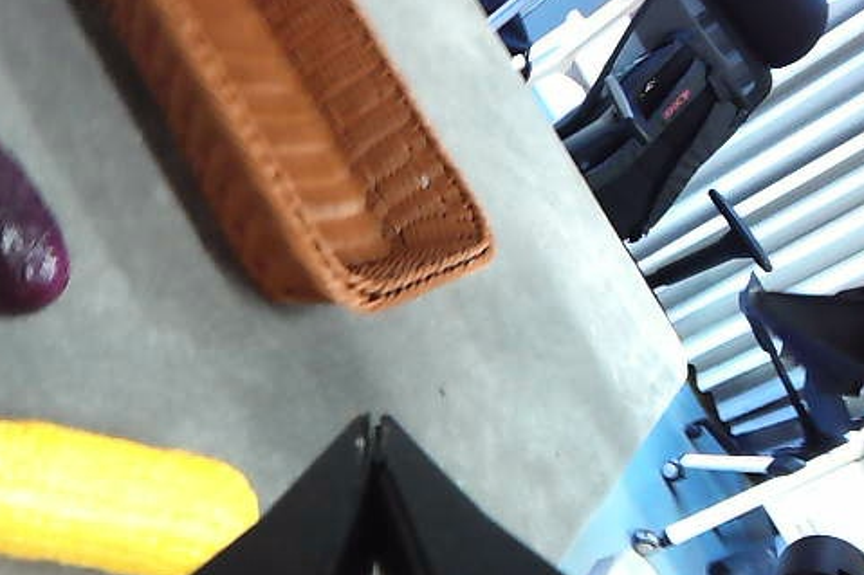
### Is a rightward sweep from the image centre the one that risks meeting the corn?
no

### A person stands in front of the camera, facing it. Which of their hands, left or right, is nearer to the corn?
right

